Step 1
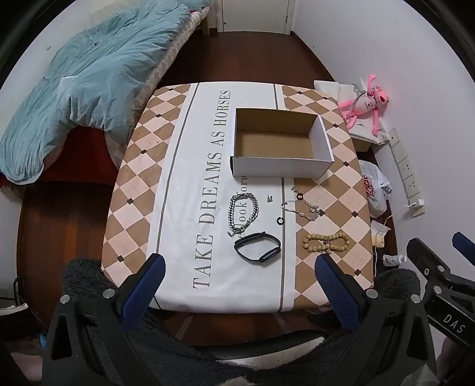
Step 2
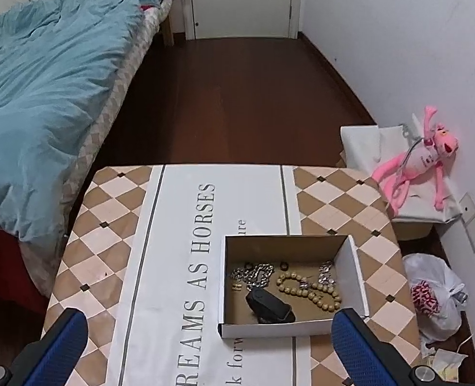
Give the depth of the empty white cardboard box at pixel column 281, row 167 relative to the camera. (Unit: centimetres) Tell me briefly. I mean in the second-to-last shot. Close to 31.4 centimetres.
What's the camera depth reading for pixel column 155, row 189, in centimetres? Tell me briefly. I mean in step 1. Pixel column 155, row 189 sits about 34.2 centimetres away.
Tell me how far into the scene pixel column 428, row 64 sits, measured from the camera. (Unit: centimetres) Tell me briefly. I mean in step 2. Its depth is about 85.7 centimetres.
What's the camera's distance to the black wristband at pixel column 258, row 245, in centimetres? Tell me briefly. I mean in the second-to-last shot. Maybe 30.7 centimetres.
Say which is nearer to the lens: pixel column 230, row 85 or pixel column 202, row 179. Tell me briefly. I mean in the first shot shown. Pixel column 202, row 179 is closer.
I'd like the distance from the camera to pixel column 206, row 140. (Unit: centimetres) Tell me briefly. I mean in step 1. It's 38.1 centimetres away.
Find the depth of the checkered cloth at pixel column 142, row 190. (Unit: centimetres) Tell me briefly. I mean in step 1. Estimated at 34.1 centimetres.
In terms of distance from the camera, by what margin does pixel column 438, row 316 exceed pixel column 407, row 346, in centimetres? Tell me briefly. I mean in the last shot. 30.4 centimetres behind.
